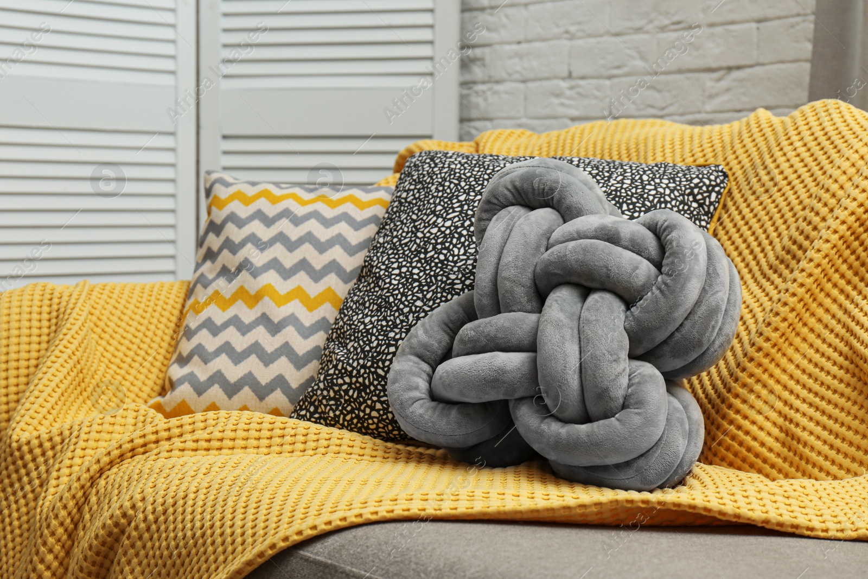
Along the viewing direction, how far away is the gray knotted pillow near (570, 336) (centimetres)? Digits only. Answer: 105.3
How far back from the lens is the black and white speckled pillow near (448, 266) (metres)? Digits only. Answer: 1.271
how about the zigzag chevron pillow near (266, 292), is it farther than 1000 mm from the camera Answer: yep
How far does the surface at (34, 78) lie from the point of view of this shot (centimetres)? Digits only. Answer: 200.9
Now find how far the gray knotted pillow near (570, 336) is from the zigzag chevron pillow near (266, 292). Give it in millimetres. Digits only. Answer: 507
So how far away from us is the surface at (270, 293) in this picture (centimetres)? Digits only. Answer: 142.0
